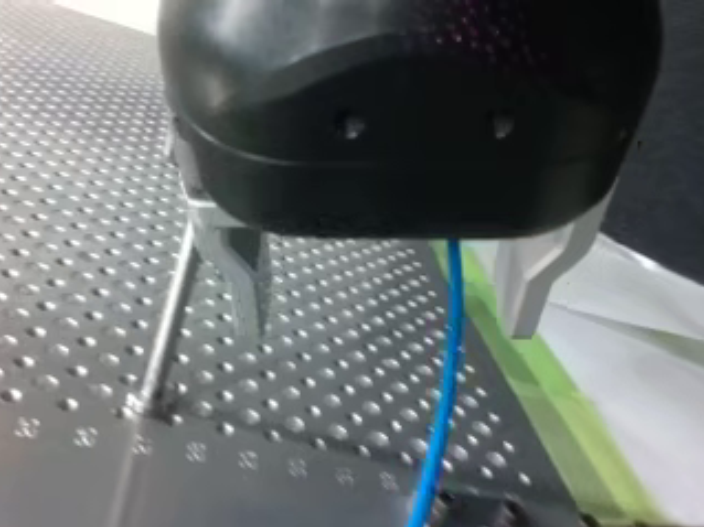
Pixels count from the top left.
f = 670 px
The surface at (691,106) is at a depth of 769 millimeters.
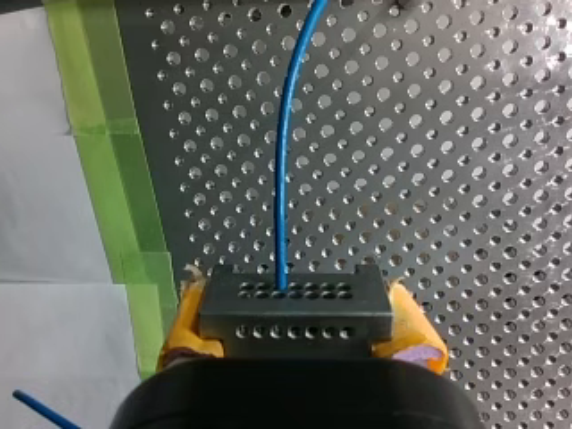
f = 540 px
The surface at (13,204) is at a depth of 423 millimeters.
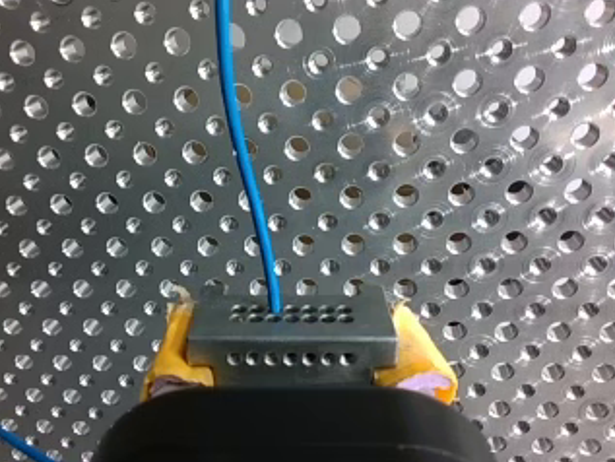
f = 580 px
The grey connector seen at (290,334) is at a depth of 114 millimeters.
